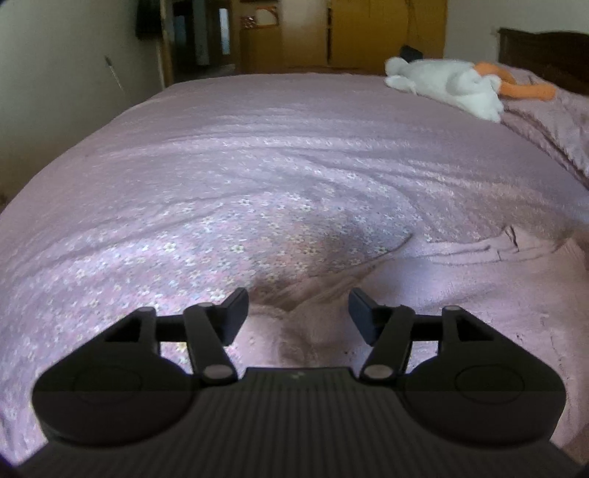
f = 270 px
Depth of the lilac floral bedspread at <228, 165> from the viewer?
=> Around 39.1 centimetres.
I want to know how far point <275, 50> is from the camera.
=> Around 221.3 centimetres.
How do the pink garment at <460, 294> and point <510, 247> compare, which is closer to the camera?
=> The pink garment at <460, 294>.
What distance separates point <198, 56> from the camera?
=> Around 254.3 centimetres.
